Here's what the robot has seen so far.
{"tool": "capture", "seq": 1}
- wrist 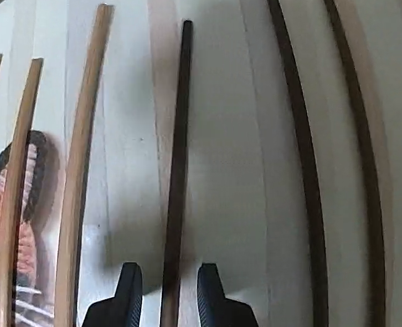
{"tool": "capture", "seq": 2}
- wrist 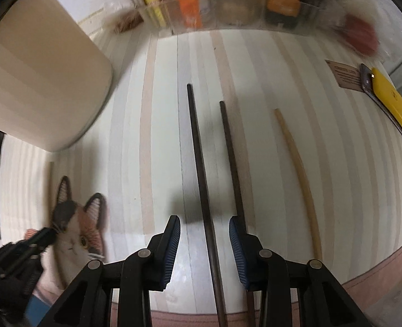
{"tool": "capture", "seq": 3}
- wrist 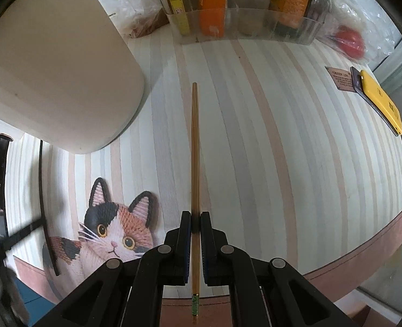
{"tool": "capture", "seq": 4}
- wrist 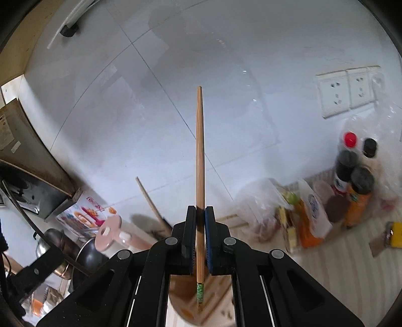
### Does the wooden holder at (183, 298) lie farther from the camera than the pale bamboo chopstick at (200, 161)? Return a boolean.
True

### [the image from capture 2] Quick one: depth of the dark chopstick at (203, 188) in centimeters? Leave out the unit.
13.7

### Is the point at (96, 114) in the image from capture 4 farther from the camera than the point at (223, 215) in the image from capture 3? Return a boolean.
True

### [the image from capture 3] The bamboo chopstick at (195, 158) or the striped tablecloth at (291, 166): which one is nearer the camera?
bamboo chopstick

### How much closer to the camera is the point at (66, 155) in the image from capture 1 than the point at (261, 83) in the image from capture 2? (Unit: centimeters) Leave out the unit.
2.5

